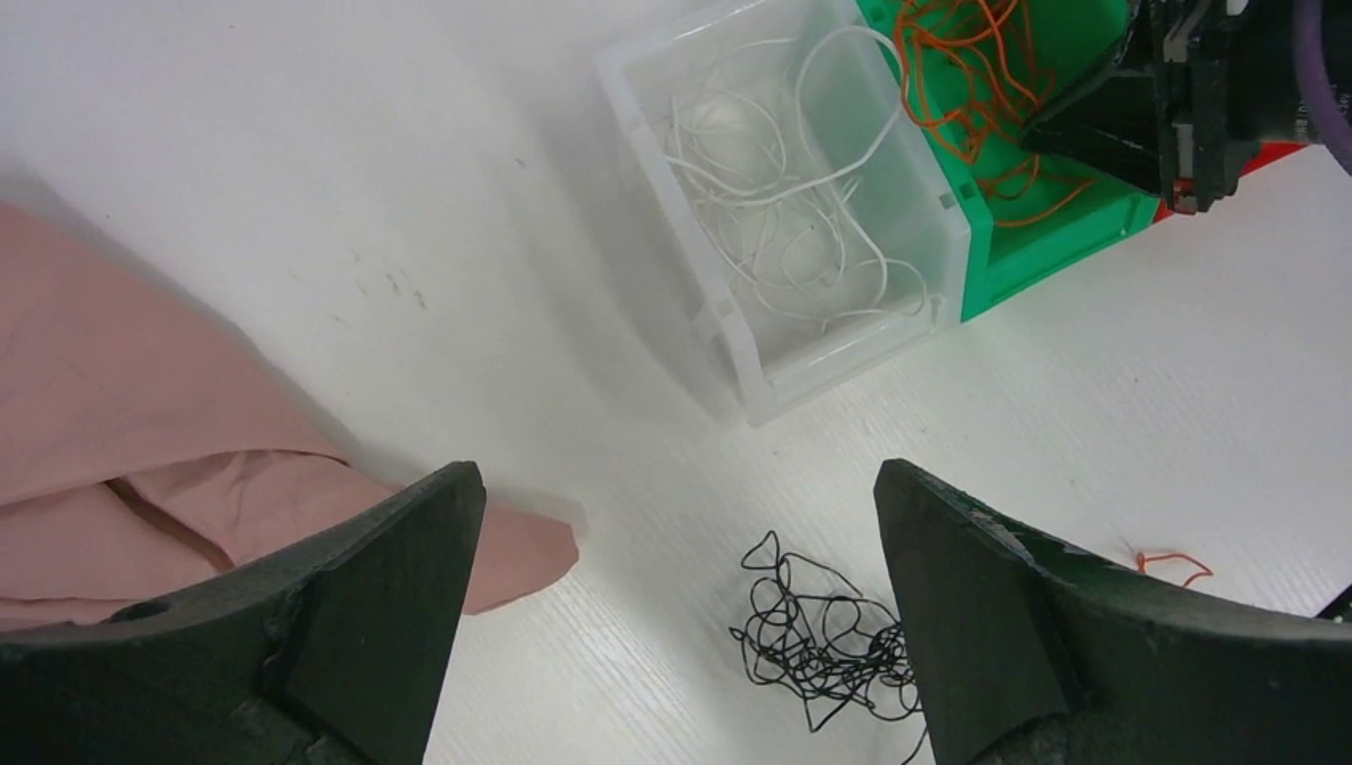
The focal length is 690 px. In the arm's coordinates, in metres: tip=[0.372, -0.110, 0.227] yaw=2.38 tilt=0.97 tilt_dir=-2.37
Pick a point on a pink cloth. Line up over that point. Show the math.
Pink cloth: at (171, 474)
Going straight down, the gripper lands at: (660, 454)
Gap right in the picture ≈ -0.224 m
Gap up in the picture ≈ -0.007 m
Picture right, in the arm's axes = (cos(yaw), sin(yaw)) = (cos(2.38), sin(2.38)) = (-0.724, 0.690)
Picture up, in the arm's axes = (-sin(yaw), cos(yaw)) = (-0.690, -0.724)
Move = gap right × picture right + gap up × picture up = -0.224 × (-0.724, 0.690) + (-0.007) × (-0.690, -0.724) = (0.167, -0.149) m
Goal = tip + move = (0.372, -0.110) + (0.167, -0.149) = (0.539, -0.259) m
Length of the move = √(0.167² + (-0.149)²) = 0.224 m
Lined up to begin with (within 0.02 m)? 0.224 ≥ 0.02, so no
